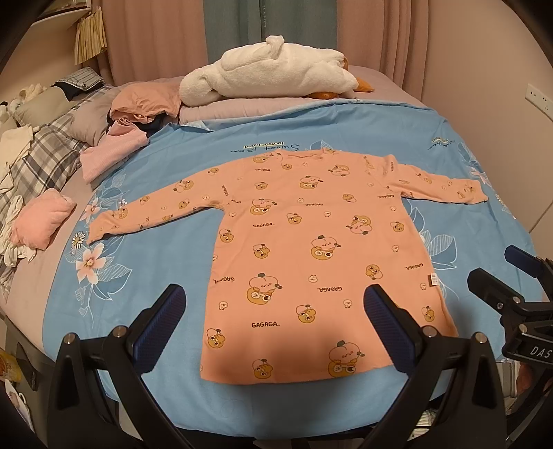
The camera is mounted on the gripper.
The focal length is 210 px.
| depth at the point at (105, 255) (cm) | 31.1 |
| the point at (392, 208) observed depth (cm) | 35.4 |
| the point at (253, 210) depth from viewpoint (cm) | 36.8 |
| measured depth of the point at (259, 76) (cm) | 51.0 |
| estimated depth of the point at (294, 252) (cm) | 30.7 |
